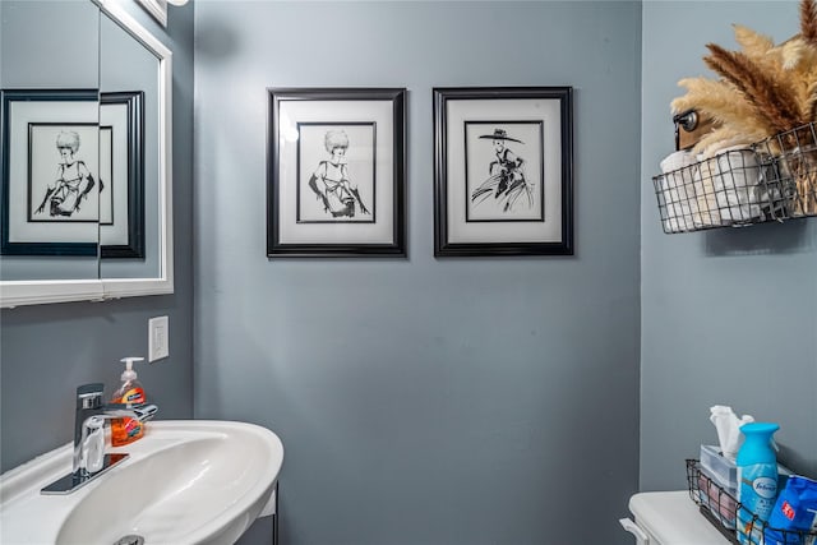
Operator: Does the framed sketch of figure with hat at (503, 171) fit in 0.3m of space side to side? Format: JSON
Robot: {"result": false}
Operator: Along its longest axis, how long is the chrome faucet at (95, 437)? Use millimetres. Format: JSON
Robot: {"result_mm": 180}
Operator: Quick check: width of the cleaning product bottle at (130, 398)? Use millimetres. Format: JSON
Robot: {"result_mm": 67}
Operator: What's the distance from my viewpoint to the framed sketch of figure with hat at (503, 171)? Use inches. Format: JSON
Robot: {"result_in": 52.6}
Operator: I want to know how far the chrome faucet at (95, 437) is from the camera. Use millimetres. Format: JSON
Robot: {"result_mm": 861}
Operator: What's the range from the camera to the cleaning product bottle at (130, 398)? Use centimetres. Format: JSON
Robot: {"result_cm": 101.5}
